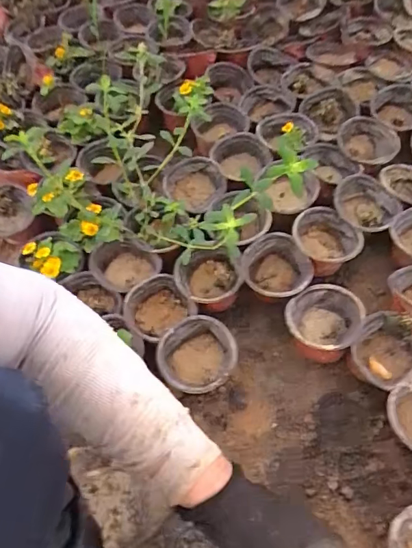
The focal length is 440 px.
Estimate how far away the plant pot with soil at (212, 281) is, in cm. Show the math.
Edge pixels: (174, 279), (243, 279)
True span ~ 10.4 cm
Apparent span = 243 - 174 = 69 px
Distance = focal length * true span / apparent span = 440 * 10.4 / 69 = 66.3 cm
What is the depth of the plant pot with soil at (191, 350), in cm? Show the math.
Edge pixels: (155, 354), (238, 354)
True span ~ 11.2 cm
Apparent span = 238 - 155 = 83 px
Distance = focal length * true span / apparent span = 440 * 11.2 / 83 = 59.4 cm
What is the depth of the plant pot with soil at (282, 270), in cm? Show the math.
Edge pixels: (254, 241), (297, 294)
True span ~ 10.2 cm
Apparent span = sqrt((297 - 254)**2 + (294 - 241)**2) = 68 px
Distance = focal length * true span / apparent span = 440 * 10.2 / 68 = 66.0 cm
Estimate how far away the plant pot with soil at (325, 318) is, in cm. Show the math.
Edge pixels: (284, 317), (366, 317)
True span ~ 11.4 cm
Apparent span = 366 - 284 = 82 px
Distance = focal length * true span / apparent span = 440 * 11.4 / 82 = 61.2 cm
